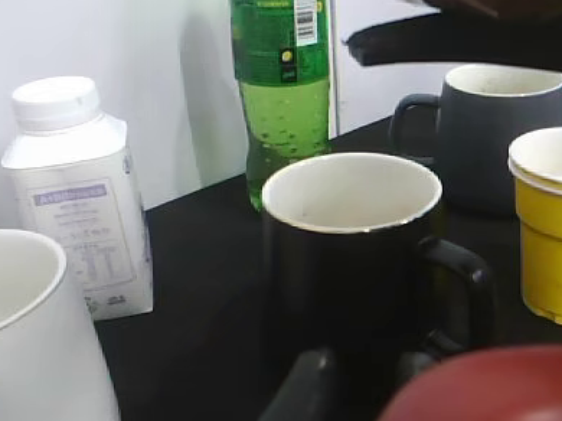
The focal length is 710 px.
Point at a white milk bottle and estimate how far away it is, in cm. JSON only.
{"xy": [77, 193], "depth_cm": 34.3}
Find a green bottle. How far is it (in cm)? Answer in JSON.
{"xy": [274, 35], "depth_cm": 42.2}
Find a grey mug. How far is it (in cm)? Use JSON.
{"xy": [493, 129], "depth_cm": 44.6}
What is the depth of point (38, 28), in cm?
41.4
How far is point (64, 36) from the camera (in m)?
0.43
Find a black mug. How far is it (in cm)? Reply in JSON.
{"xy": [349, 266], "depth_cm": 28.6}
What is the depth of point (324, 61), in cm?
44.7
